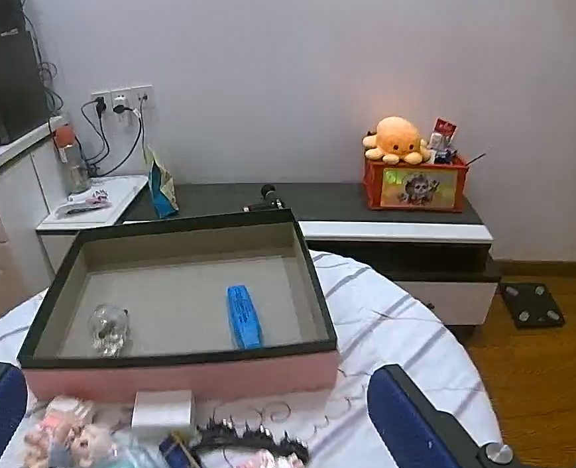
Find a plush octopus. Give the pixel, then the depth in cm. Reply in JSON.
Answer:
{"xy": [398, 138], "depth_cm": 118.9}

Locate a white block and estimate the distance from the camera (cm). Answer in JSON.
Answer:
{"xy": [163, 409], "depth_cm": 30.0}

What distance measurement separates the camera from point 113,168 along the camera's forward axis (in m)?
1.469

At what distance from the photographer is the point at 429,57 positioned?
1246mm

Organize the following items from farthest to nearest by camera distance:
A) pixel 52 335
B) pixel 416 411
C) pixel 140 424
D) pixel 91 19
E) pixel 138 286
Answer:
pixel 91 19, pixel 138 286, pixel 52 335, pixel 140 424, pixel 416 411

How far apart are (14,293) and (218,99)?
982mm

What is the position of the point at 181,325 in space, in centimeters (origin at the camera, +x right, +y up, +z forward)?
(-10.9, -9.6, 40.9)

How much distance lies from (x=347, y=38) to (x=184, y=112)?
626 millimetres

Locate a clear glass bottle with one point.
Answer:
(108, 329)

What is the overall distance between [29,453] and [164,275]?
0.929 feet

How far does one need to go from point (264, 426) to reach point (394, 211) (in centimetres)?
106.5

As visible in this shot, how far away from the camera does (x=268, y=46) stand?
1252 mm

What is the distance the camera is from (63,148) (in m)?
1.288

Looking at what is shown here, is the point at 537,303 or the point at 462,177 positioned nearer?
the point at 462,177

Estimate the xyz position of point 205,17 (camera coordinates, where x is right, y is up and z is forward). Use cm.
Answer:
(-23.7, 72.1, 120.1)

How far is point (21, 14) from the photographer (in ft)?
3.497

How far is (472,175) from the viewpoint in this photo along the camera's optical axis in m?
1.446

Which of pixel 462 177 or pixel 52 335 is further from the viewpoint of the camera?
pixel 462 177

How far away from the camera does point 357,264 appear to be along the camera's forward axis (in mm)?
512

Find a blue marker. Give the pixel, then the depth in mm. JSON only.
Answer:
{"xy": [244, 317], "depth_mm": 401}

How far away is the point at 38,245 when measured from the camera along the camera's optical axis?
1.200m
